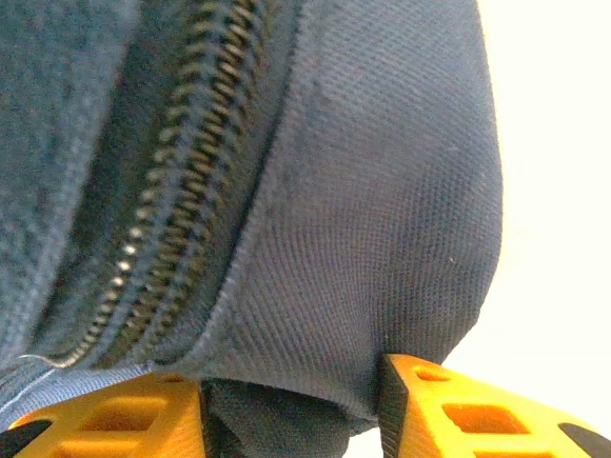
Query: Could you work out the distance between pixel (322, 336) and pixel (193, 2)? (in cm) No need to be exact.
Result: Pixel (322, 336) and pixel (193, 2) sit about 6 centimetres from each other.
Query: What depth does the camera see pixel (450, 425) at? (in cm) No need to be exact.
Result: The camera is separated from pixel (450, 425) by 6 centimetres.
Query: Tell me the distance from the viewpoint to pixel (193, 2). (in cm) No need to be exact.
Result: From where the picture was taken, pixel (193, 2) is about 5 centimetres away.
Query: distance camera pixel (362, 400)
(in cm) No need to be exact.
Result: Relative to the camera, pixel (362, 400) sits at a depth of 9 centimetres.
